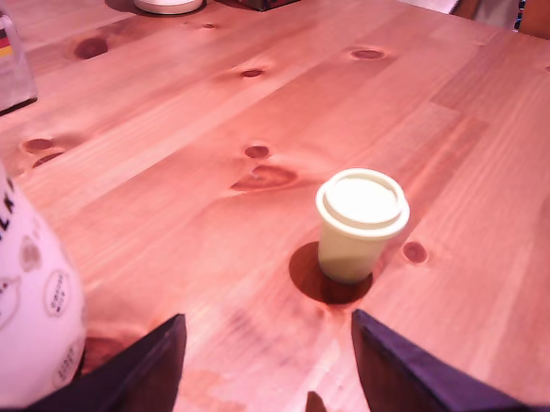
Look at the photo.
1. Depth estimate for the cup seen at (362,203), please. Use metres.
0.168 m, roughly.
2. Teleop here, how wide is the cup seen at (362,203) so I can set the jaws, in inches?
Around 1.3 in, I'd say.
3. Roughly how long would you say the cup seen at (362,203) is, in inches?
Looks like 1.9 in.
